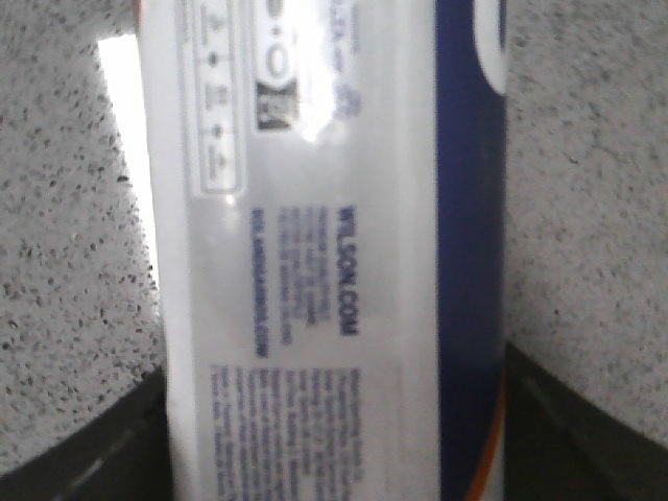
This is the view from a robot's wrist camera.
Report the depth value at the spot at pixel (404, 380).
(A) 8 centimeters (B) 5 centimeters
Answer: (A)
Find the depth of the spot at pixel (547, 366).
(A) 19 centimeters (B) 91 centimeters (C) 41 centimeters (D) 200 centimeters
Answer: (A)
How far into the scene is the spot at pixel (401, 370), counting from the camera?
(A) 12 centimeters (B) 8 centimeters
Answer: (B)
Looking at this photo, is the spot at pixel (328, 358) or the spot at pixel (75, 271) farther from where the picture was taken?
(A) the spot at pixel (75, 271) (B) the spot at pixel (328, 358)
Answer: (A)
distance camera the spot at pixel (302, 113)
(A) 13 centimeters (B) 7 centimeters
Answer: (B)
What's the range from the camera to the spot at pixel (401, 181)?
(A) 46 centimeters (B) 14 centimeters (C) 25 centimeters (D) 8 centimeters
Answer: (D)
